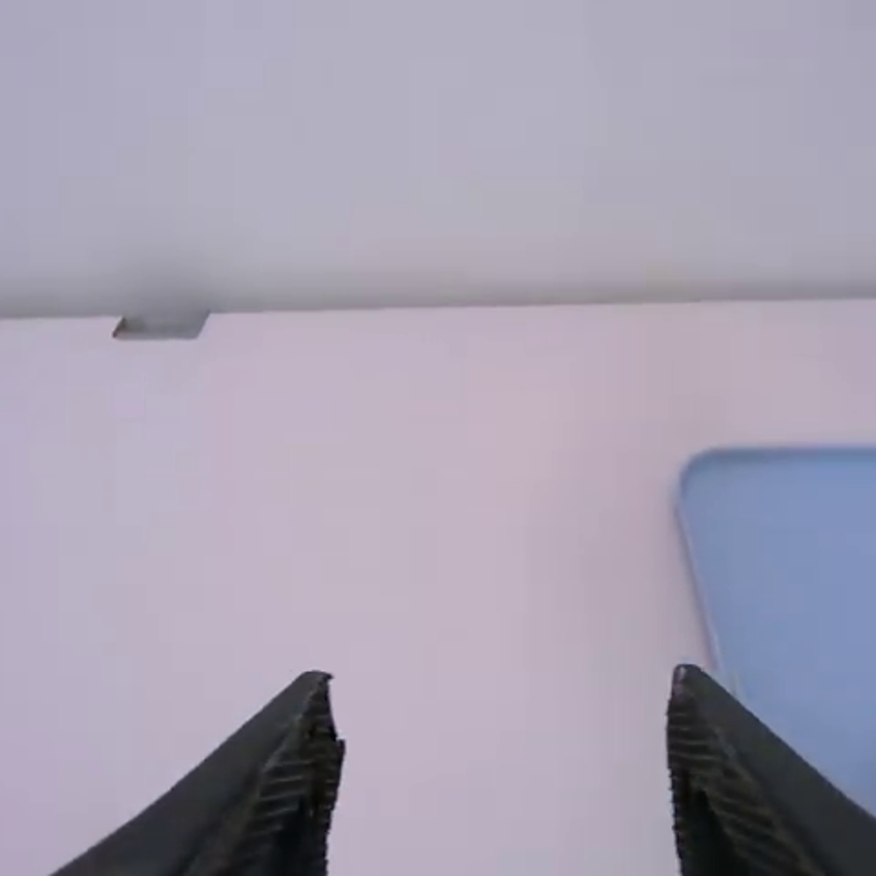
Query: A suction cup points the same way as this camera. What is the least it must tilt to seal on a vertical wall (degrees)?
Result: ~43°.
